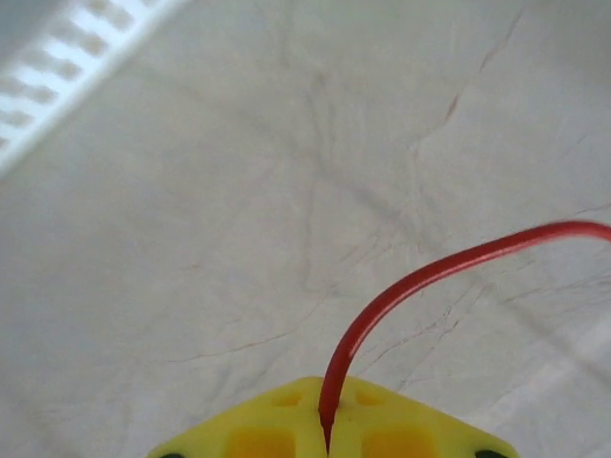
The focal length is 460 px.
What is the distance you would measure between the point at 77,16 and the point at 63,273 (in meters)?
0.112

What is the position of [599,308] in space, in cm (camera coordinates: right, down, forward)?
(11.6, 3.1, 17.5)

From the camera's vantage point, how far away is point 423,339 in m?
0.187

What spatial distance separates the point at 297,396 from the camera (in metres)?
0.081

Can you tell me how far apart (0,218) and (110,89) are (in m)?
0.081

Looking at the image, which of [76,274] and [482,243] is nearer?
[482,243]

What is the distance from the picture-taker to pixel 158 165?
204 millimetres

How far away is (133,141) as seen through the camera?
20.5 centimetres

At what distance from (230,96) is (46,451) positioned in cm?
18.7

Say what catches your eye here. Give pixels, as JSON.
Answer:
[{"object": "red cable", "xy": [448, 268]}]

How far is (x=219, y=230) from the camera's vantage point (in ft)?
0.657

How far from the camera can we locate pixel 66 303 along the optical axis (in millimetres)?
215

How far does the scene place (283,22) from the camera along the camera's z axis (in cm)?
19.1

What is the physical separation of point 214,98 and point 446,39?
98mm

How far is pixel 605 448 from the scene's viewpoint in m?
0.177

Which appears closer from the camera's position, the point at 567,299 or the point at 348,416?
the point at 348,416

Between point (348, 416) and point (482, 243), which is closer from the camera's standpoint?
point (348, 416)

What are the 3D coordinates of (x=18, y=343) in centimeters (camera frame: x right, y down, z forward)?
(-13.5, 5.4, 22.1)
